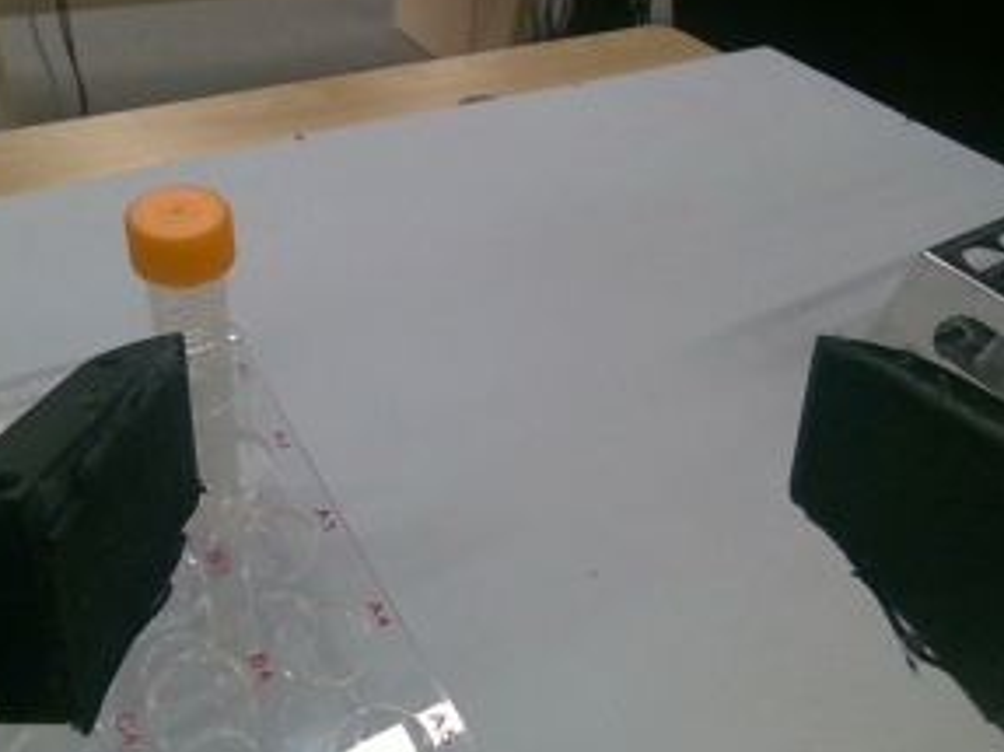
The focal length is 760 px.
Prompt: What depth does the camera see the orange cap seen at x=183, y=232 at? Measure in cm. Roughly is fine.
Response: 15

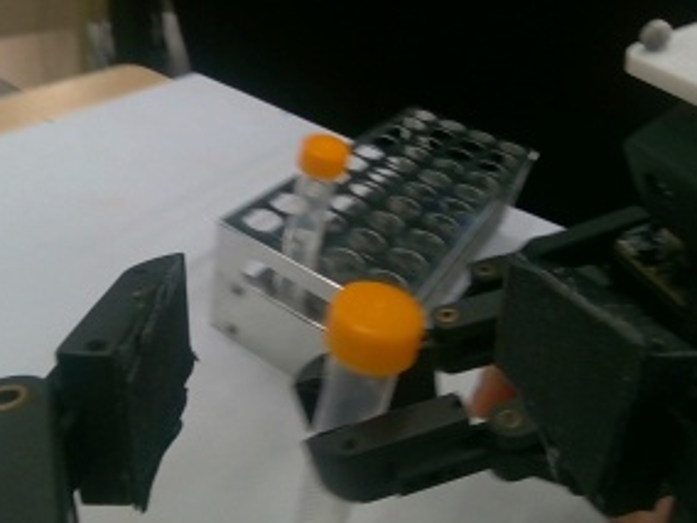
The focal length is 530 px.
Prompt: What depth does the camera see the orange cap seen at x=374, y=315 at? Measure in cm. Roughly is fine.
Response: 12

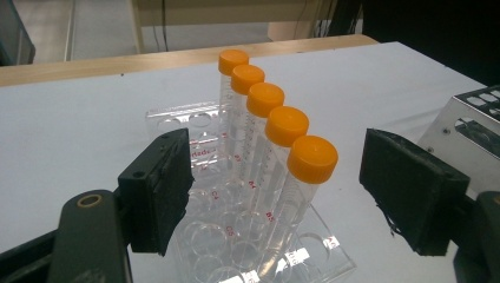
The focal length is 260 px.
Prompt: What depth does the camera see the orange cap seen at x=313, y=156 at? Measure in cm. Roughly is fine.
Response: 11

